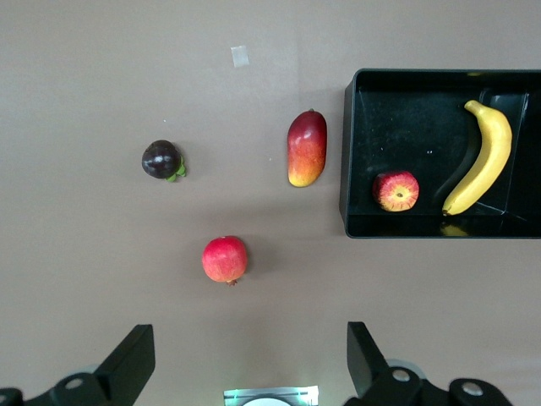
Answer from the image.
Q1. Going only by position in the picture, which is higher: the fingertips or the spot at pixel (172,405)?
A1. the fingertips

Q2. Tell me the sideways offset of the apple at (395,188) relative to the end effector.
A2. 0.200 m right

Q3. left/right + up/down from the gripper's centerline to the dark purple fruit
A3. 0.163 m left, then 0.104 m up

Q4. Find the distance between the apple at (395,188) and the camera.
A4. 0.510 m

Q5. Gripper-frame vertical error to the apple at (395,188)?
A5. 0.060 m up

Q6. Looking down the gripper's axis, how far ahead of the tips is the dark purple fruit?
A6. 0.359 m

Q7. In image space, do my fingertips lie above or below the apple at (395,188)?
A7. below

